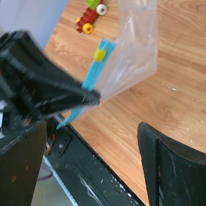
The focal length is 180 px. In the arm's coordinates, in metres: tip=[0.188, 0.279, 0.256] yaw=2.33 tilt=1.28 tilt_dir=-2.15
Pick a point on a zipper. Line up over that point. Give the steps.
Zipper: at (92, 75)
Where the gripper would land: (178, 145)
Offset right in the image ≈ -0.026 m
Offset up in the image ≈ 0.065 m
Image right, in the arm's axes = (cos(yaw), sin(yaw)) = (cos(2.33), sin(2.33)) = (-0.688, 0.725)
Image up, in the arm's axes = (-sin(yaw), cos(yaw)) = (-0.725, -0.688)
Move = offset right × image right + offset up × image up = -0.026 × (-0.688, 0.725) + 0.065 × (-0.725, -0.688) = (-0.029, -0.064) m
Target = tip + move = (0.188, 0.279) + (-0.029, -0.064) = (0.159, 0.215) m
Distance to move = √((-0.029)² + (-0.064)²) = 0.070 m
Lined up to begin with (within 0.02 m)? 0.070 ≥ 0.02, so no
